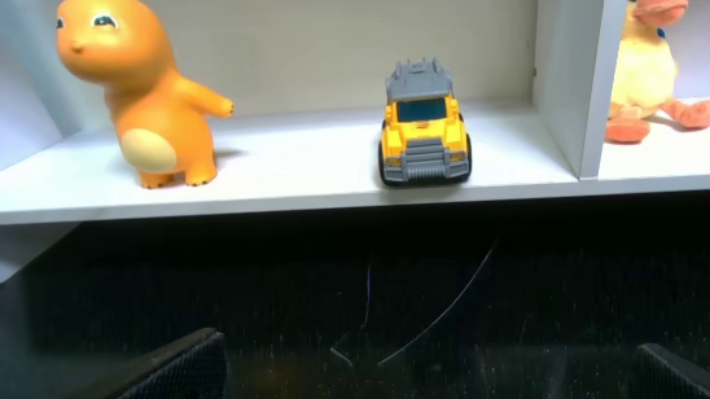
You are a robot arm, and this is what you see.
Does a 3.1 cm opening suffice to grasp the yellow truck at pixel column 425, row 123 across its width? (Y/N) N
How far is the yellow truck at pixel column 425, row 123 from me, looking through this camera in cm? 27.1 cm
